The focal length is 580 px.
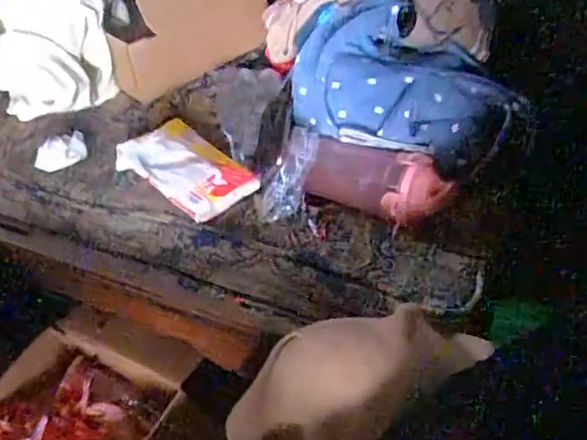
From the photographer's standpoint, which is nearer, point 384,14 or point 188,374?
point 384,14

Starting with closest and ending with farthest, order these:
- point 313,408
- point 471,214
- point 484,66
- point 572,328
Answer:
point 313,408 → point 572,328 → point 471,214 → point 484,66

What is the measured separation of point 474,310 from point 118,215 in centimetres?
43.2

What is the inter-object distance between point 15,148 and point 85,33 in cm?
18.6

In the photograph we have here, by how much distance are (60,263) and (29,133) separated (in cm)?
19.5

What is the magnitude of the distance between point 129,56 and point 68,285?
1.077 feet

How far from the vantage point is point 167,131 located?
739 mm

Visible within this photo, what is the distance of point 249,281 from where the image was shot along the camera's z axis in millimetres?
677

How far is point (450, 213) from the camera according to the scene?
25.55 inches

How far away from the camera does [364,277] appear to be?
2.068 ft

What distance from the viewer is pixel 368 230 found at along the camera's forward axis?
2.245 feet

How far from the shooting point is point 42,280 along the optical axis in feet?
2.630

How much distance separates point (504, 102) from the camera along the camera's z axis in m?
0.693

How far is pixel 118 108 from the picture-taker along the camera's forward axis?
0.850 meters

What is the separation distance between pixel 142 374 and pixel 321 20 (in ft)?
1.777

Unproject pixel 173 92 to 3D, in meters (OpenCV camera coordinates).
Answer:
(-0.175, -0.187, 0.852)

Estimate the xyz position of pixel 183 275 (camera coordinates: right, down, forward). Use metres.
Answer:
(-0.135, 0.068, 0.710)

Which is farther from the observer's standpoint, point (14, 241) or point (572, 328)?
point (14, 241)

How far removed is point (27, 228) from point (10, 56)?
0.748 feet

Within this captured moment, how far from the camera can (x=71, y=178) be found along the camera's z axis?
76.3cm

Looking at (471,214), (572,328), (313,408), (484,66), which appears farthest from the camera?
(484,66)

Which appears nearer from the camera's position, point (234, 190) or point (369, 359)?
point (369, 359)

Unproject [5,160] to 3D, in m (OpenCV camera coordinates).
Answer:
(-0.390, -0.081, 0.787)
